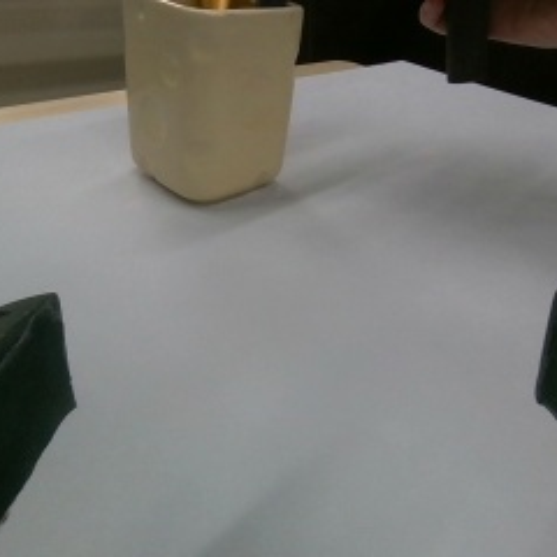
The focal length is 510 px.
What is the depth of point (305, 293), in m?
0.249
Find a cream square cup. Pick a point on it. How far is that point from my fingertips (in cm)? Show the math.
Where the fingertips would meet: at (296, 312), depth ≈ 11.4 cm
Cream square cup: at (210, 56), depth ≈ 25.3 cm
Forward = object depth - fingertip depth = 25.3 - 11.4 = 13.9 cm
Right of the fingertips ≈ -3.2 cm
Down from the fingertips ≈ -11.9 cm
Distance = sqrt(forward^2 + right^2 + down^2) = sqrt(13.9^2 + (-3.2)^2 + (-11.9)^2) = 18.6 cm
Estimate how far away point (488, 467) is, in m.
0.177
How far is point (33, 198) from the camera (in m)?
0.298
